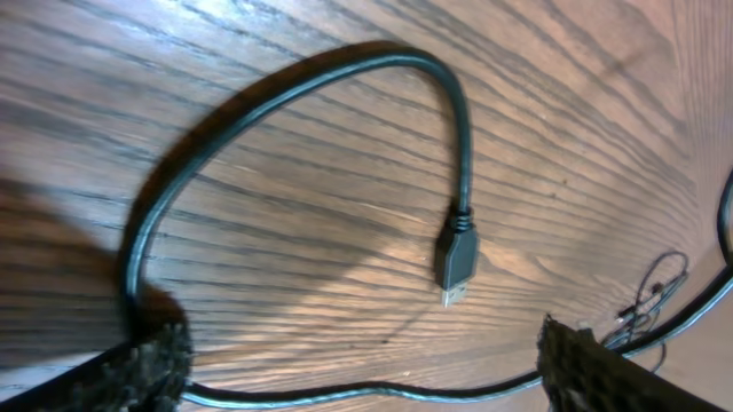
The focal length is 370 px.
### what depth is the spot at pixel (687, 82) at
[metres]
About 0.21 metres

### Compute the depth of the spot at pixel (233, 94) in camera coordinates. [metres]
About 0.07 metres

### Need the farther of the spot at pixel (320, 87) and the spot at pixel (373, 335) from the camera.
The spot at pixel (373, 335)

